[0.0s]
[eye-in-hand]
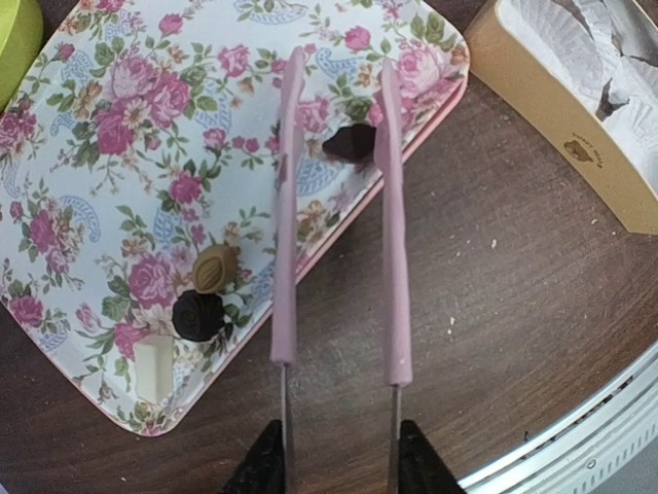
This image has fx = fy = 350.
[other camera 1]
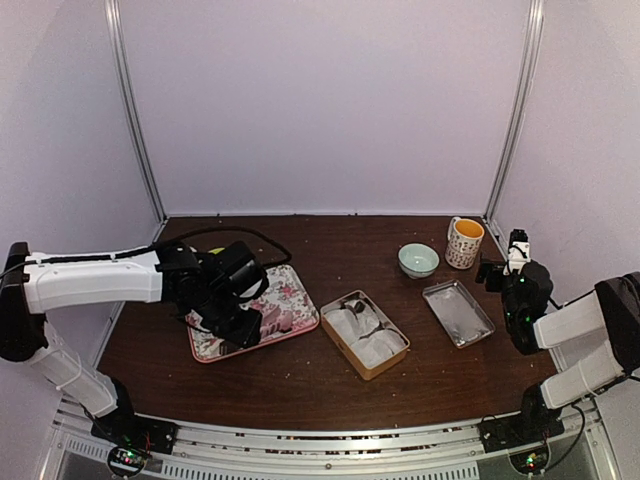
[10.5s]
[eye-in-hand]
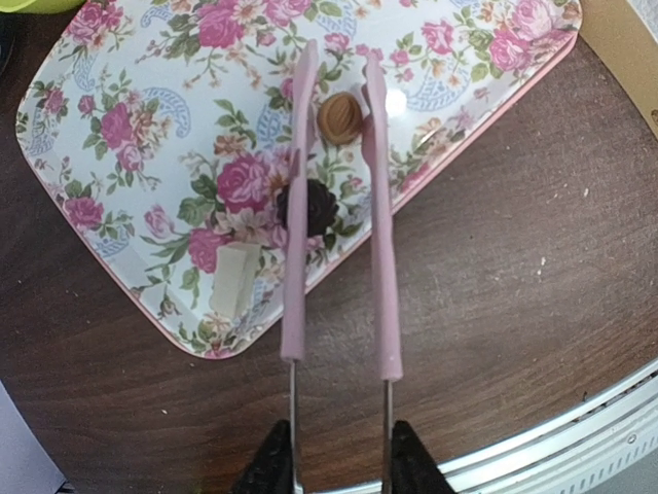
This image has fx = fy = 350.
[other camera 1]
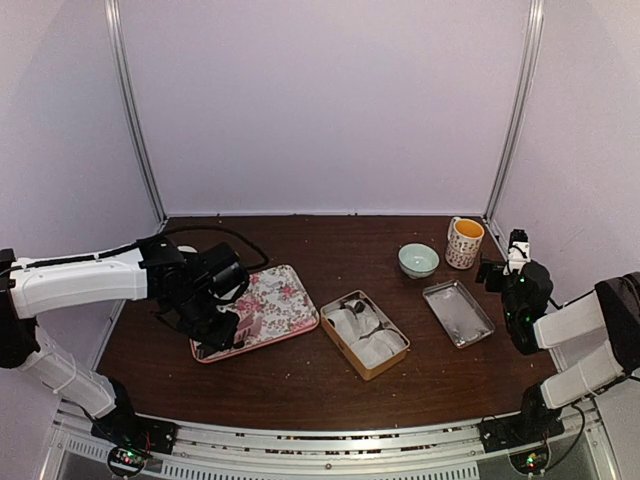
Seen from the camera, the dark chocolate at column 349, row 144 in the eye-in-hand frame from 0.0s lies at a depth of 15.8cm.
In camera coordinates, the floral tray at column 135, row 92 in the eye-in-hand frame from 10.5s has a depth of 15.5cm.
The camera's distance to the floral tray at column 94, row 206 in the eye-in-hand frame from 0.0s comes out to 16.3cm.
